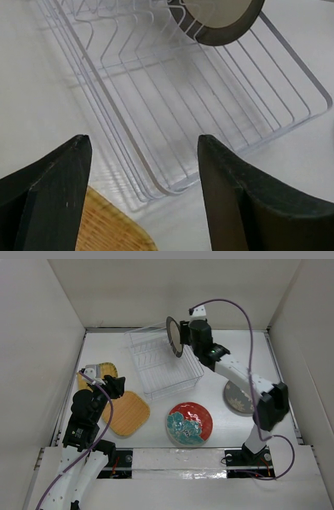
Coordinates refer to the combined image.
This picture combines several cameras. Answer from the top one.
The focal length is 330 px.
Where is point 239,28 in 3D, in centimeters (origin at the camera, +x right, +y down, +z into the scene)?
(10.5, -14.1, 48.1)

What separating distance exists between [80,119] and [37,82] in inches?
3.11

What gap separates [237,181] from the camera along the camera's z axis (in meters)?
0.09

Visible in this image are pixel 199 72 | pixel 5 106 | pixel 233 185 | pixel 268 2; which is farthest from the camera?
pixel 268 2

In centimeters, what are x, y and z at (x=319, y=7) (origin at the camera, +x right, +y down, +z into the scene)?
(38.4, -29.8, 83.1)

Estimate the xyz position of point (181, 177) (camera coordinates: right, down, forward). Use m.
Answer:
(0.019, 0.070, 0.460)

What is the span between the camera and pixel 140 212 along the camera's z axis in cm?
41.7

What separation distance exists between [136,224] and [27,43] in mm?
298

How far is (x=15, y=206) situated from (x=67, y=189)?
3.9cm

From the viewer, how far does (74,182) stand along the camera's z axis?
0.12 m

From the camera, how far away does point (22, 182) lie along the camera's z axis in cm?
8.9

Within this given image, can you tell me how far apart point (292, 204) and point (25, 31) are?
0.49m

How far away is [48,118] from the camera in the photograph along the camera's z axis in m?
0.43

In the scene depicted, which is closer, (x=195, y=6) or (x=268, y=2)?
(x=195, y=6)

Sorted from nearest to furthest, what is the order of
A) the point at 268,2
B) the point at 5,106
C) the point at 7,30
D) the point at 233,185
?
the point at 233,185, the point at 5,106, the point at 7,30, the point at 268,2

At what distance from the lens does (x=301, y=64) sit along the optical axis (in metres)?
0.61

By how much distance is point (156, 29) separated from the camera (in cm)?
57.9

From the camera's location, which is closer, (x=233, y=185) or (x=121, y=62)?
(x=233, y=185)

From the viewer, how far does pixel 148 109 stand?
1.621 feet

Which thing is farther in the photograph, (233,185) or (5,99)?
(5,99)

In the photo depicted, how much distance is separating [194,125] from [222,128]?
47 millimetres

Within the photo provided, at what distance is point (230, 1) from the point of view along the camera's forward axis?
488 millimetres

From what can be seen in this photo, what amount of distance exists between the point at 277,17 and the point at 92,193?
583 mm
